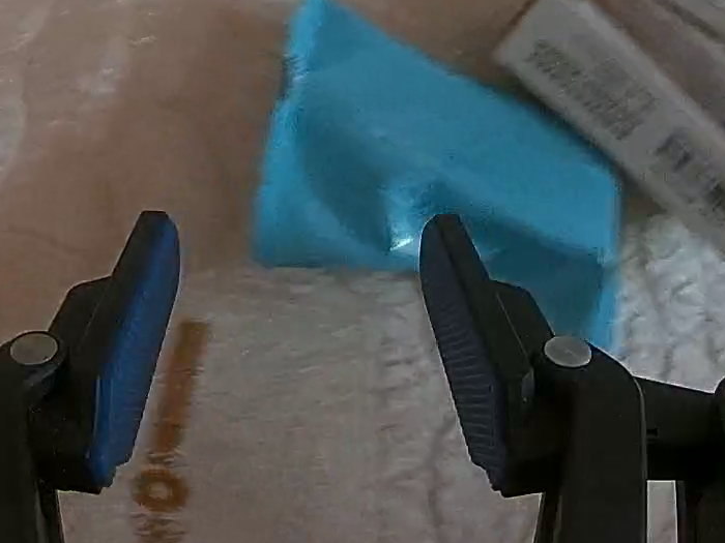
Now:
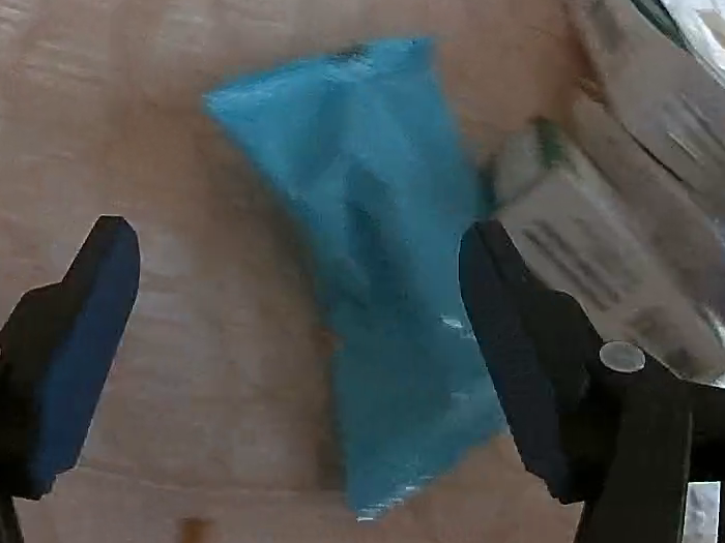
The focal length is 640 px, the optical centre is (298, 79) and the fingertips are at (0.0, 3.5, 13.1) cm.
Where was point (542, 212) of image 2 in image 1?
[544, 33]
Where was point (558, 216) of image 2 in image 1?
[561, 35]
